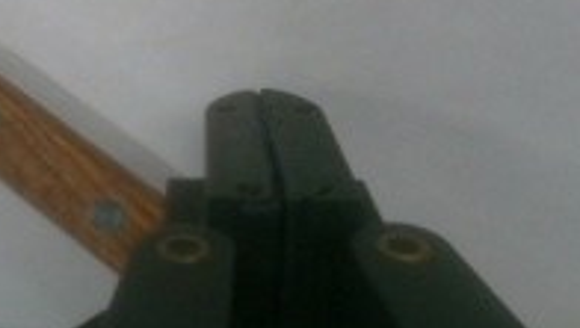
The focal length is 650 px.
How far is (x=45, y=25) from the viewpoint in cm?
11.4

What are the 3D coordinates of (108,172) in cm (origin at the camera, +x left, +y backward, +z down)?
(3.0, -10.3, 0.1)

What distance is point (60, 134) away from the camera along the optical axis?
0.105 meters

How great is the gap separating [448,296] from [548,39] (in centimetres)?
7.3

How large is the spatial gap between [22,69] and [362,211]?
0.236 feet

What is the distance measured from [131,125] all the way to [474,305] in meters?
0.071

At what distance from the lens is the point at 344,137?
119 millimetres

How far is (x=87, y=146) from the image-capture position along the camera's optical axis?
0.107 m

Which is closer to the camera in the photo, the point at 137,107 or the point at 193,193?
the point at 193,193

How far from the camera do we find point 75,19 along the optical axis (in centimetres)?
11.4

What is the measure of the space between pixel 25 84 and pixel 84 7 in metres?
0.018

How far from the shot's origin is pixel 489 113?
0.396 ft

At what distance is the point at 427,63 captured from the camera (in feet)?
0.393

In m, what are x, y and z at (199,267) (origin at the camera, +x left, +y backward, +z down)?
(0.009, -0.067, 0.011)

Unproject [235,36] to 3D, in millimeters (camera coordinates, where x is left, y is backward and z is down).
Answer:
(10, -117, -23)

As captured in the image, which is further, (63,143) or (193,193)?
(63,143)

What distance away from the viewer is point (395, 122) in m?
0.119

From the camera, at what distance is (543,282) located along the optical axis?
122mm

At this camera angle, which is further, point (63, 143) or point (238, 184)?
point (63, 143)
